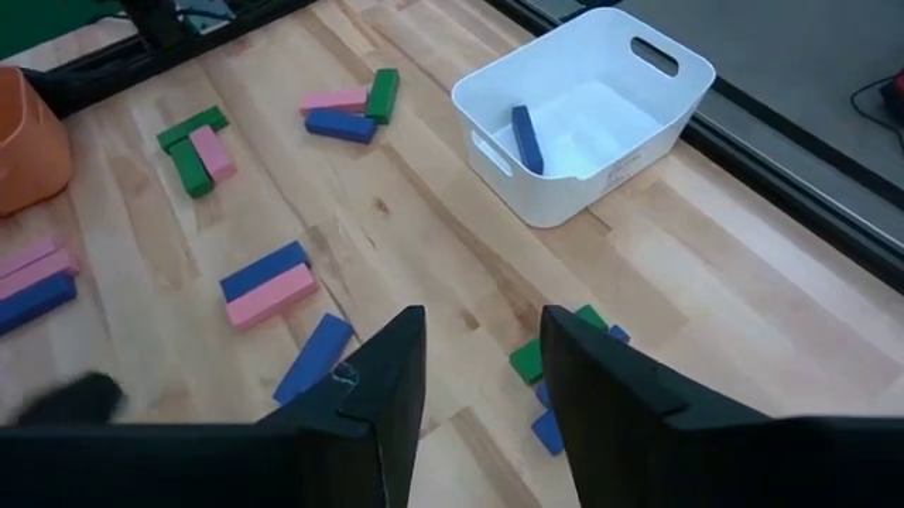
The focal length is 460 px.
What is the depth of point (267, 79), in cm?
55.6
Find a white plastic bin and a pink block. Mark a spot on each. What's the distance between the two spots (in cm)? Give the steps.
White plastic bin: pixel (610, 106), depth ≈ 47.1 cm
Pink block: pixel (293, 287), depth ≈ 38.6 cm
Gap in the image plane ≈ 34.7 cm
Depth gap = 47.1 - 38.6 = 8.5 cm
Straight-line distance = √(gap in the image plane² + depth gap²) = √(34.7² + 8.5²) = 35.7 cm
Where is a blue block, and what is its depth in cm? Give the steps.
Location: (290, 256)
Opposite edges: (223, 290), (304, 251)
Apparent size = √((304 - 223)² + (290 - 251)²) = 90 px
Physical size ≈ 7.5 cm
Distance from the camera = focal length × physical size / apparent size = 460 × 7.5 / 90 = 38.3 cm
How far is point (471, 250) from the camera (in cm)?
40.5
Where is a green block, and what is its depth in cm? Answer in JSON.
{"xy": [382, 99], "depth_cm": 49.5}
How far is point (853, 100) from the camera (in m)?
1.533
